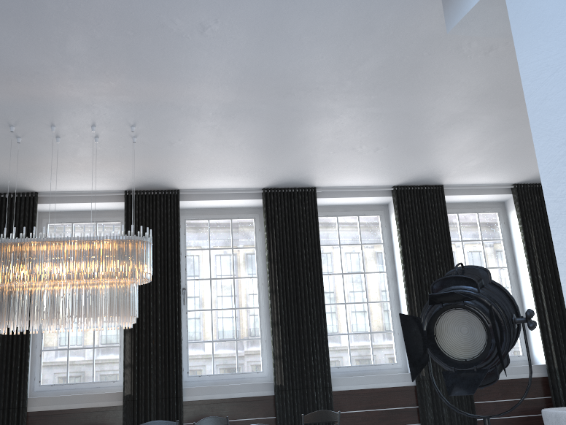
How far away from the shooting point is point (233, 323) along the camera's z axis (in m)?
7.33

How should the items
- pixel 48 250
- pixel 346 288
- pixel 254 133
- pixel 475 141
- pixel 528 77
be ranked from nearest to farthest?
pixel 528 77, pixel 48 250, pixel 254 133, pixel 475 141, pixel 346 288

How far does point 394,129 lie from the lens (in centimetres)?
581

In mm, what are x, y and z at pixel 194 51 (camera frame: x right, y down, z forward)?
(-582, -1055, 4182)

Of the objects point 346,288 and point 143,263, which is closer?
point 143,263

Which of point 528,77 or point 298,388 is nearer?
point 528,77

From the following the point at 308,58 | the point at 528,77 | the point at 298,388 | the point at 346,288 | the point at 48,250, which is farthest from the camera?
the point at 346,288

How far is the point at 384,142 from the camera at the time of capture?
6109 millimetres

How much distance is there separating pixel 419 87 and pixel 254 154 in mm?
1865

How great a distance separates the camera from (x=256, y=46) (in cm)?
417

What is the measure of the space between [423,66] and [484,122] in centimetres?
142

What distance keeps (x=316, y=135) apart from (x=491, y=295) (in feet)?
12.6

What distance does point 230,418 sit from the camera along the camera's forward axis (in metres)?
6.73

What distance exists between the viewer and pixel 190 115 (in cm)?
518

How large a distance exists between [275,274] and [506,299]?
16.3 feet

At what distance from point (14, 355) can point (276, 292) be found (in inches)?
107

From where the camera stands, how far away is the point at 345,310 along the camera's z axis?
24.8 feet

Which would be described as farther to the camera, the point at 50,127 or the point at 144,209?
the point at 144,209

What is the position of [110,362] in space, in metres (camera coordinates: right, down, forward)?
(-1.85, 1.61, 7.02)

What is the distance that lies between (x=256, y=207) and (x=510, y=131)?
3030 millimetres

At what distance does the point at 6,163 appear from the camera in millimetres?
6001

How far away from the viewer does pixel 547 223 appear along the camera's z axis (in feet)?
25.4

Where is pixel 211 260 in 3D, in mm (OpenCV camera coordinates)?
(-828, 547, 7473)
